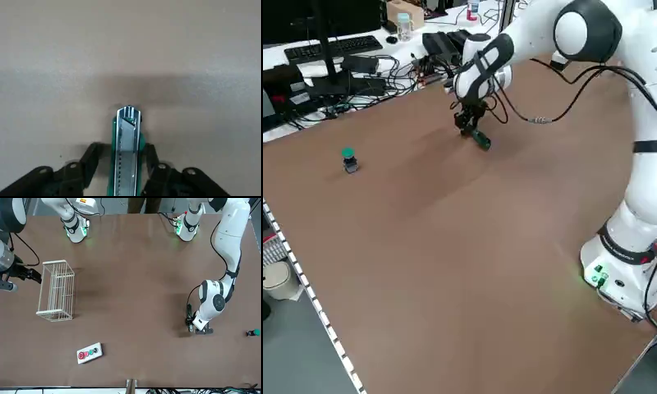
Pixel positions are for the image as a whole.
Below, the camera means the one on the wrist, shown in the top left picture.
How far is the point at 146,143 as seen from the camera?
0.15 metres

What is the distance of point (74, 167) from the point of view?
10.5cm

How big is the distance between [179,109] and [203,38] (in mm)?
71

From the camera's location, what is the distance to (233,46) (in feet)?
0.49

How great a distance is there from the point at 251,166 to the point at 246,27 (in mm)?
137

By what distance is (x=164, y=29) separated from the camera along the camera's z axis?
0.15 metres

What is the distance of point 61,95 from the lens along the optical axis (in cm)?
15.0

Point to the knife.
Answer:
[127,147]

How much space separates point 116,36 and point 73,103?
0.07 meters

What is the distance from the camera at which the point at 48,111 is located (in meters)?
0.15

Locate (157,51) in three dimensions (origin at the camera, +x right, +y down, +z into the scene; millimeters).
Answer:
(25, -46, 148)

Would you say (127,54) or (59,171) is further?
(127,54)

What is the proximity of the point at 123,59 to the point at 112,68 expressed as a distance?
1.3 cm

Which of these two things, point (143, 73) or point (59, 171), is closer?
point (59, 171)

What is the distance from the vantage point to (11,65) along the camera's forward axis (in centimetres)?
14.6

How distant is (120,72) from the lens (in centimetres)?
14.9

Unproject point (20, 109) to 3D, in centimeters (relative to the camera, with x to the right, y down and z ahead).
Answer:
(-10.5, 0.9, 15.0)

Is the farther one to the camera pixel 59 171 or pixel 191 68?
pixel 191 68
